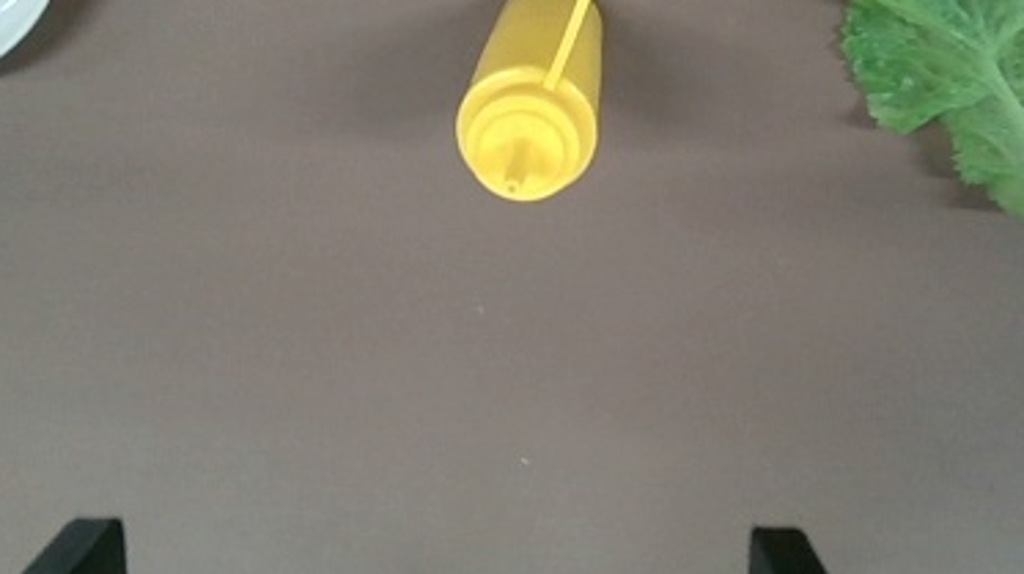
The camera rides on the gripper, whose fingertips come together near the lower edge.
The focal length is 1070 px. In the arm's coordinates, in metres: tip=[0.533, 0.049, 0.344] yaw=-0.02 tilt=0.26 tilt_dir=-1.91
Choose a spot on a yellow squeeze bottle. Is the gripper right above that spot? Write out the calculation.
Yellow squeeze bottle: at (525, 119)
Spot straight below the gripper: (527, 136)
Gap right in the image ~ 0.000 m
Gap up in the image ~ 0.005 m
Image right, in the arm's axes = (cos(yaw), sin(yaw)) = (cos(-0.02), sin(-0.02)) = (1.000, -0.020)
Image up, in the arm's axes = (-sin(yaw), cos(yaw)) = (0.020, 1.000)
Move = gap right * image right + gap up * image up = 0.000 * (1.000, -0.020) + 0.005 * (0.020, 1.000) = (0.000, 0.005) m
New position = tip + move = (0.533, 0.049) + (0.000, 0.005) = (0.533, 0.054) m
Distance to move = sqrt(0.000**2 + 0.005**2) = 0.005 m
Lined up (within 0.02 m)? 0.005 < 0.02, so yes
